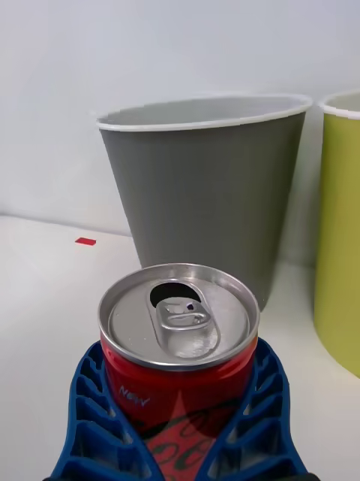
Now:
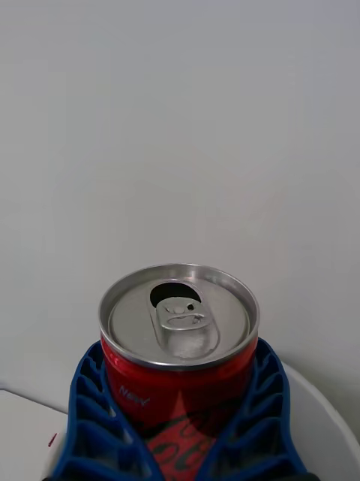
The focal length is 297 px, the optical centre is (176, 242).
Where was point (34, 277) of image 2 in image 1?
[85, 67]
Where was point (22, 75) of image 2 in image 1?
out of view
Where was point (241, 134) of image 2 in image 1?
out of view
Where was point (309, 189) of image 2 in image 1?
out of view
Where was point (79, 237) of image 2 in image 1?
[127, 16]
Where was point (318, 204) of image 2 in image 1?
out of view
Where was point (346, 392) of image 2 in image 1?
[307, 126]
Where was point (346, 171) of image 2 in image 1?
out of view
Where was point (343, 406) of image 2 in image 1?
[305, 141]
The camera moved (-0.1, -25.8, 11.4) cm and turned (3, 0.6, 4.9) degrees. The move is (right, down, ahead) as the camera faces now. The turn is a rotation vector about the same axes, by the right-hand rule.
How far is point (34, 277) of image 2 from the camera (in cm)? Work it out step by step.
Same point in image 1: (85, 67)
Lens distortion: small
With the camera's turn undone = (85, 67) rotated by (-3, -0.6, -4.9) degrees = (71, 95)
Shift in y = 95 − 277 = -182 px
Pixels from centre = 95 − 242 = -147 px
Depth = (focal length × move down − pixels from centre × move ahead) / shift = (297 × (-25.8) − (-147) × 11.4) / (-182) = (-7662.6 − (-1675.8)) / (-182) = -5986.8 / (-182) = 32.9 cm
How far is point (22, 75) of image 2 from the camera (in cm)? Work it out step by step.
Same point in image 1: out of view, so can't triangulate
Estimated depth ≈ 22.6 cm
